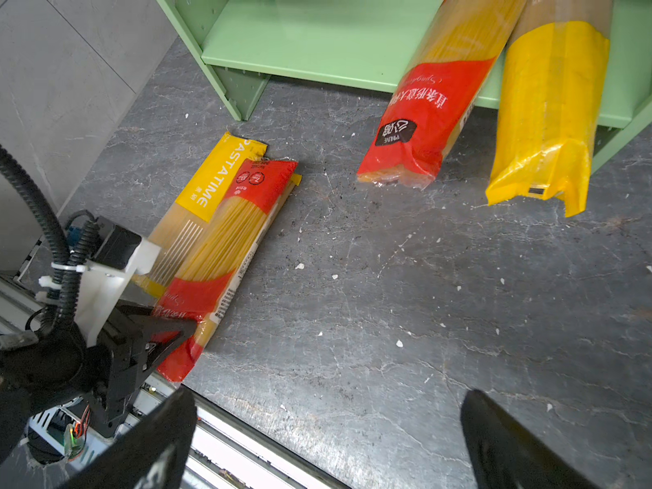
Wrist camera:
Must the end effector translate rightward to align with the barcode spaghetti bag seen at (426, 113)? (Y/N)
Y

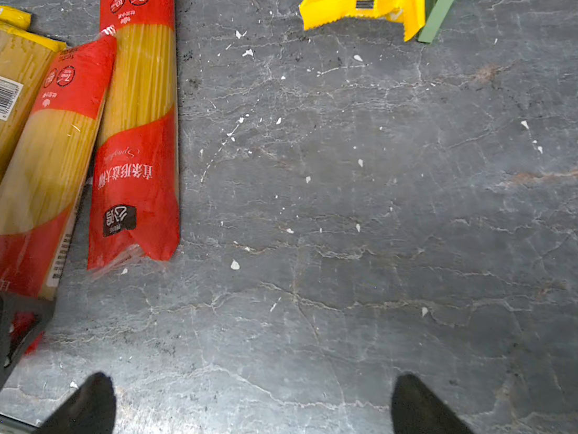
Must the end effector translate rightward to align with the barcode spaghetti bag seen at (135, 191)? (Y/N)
N

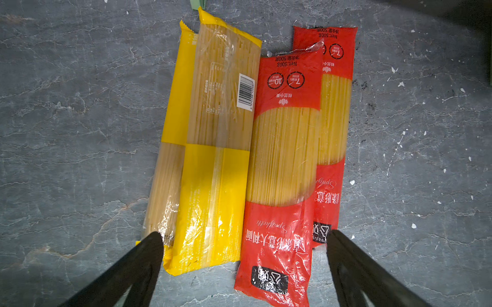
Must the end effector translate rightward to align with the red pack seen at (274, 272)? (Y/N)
Y

